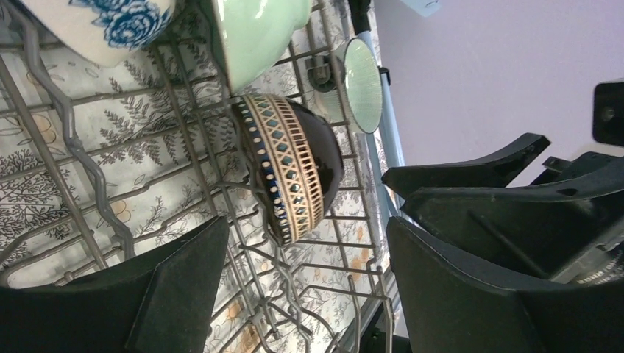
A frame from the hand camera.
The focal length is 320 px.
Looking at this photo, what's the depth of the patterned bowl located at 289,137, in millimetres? 184 mm.
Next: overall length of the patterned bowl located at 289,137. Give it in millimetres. 88 mm.
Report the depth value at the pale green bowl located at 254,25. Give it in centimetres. 16.5 cm.
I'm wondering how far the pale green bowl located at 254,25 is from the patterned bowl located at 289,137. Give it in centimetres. 6.2 cm.
